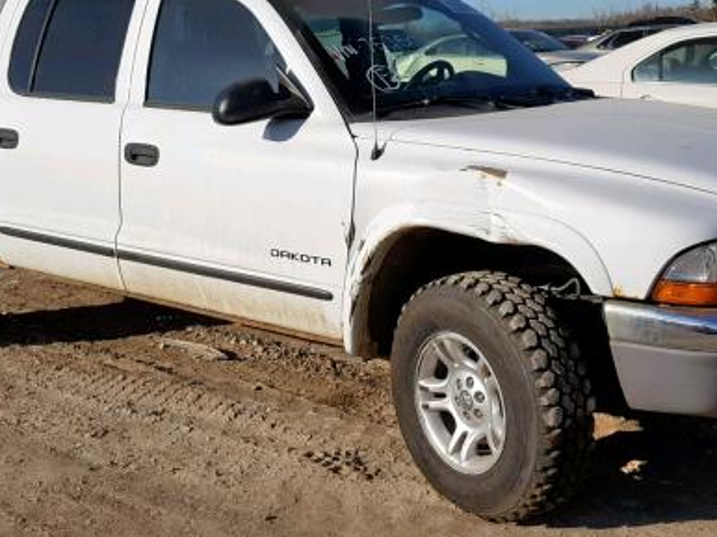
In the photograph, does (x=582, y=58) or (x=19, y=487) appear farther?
(x=582, y=58)

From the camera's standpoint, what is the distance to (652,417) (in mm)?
4882

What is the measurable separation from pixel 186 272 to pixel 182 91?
768mm

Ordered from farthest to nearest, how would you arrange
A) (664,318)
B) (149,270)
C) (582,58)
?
(582,58) → (149,270) → (664,318)

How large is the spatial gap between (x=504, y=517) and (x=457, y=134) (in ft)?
4.38

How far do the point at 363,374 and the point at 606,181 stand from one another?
223 centimetres

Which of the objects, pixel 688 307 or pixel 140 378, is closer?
pixel 688 307

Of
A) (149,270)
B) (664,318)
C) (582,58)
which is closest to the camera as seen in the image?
(664,318)

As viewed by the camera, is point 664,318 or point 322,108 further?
point 322,108

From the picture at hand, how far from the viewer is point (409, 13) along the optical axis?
16.3ft

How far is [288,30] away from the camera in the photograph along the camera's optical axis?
4.50 meters

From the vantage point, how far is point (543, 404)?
3.67 meters

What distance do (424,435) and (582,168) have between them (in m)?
1.12

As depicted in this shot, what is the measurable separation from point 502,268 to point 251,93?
1.15 m

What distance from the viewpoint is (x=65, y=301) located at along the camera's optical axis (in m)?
7.26

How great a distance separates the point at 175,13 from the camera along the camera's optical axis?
493cm

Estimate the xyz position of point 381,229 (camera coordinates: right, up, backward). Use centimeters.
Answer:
(8, 14, -406)

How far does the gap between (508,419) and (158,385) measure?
2.28 meters

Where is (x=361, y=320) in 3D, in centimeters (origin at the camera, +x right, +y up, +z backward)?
(1, -19, -423)

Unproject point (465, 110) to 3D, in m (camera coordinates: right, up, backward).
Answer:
(0.43, 0.63, -4.51)

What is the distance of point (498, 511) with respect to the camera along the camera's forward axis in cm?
389

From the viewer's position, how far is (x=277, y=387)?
17.9 ft

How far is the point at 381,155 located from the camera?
4115mm
